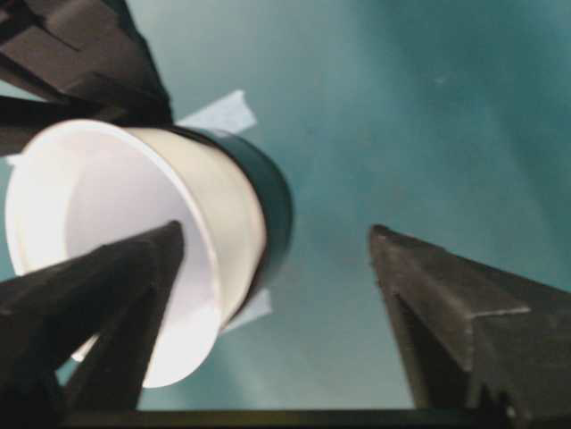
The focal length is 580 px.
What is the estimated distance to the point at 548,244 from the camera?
0.274 m

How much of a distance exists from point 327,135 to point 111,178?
0.370 ft

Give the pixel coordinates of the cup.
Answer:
[107,206]

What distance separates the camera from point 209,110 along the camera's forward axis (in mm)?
291

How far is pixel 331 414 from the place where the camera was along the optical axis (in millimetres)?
76

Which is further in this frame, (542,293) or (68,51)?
(68,51)

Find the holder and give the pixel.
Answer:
(273, 193)

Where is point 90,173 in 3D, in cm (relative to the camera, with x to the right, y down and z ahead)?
(-6.9, -1.8, 20.9)

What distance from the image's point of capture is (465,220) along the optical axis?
27.9 cm

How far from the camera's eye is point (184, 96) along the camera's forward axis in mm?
292

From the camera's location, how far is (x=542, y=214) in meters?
0.273

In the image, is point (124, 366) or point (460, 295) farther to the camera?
point (124, 366)

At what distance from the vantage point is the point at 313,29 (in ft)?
0.916

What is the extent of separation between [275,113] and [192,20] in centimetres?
6.2

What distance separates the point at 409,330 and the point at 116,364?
6.6cm

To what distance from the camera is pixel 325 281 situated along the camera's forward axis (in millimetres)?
292

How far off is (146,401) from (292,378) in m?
0.081

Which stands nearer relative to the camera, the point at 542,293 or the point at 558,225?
the point at 542,293

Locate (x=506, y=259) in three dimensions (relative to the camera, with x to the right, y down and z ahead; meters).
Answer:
(0.108, 0.018, 0.278)
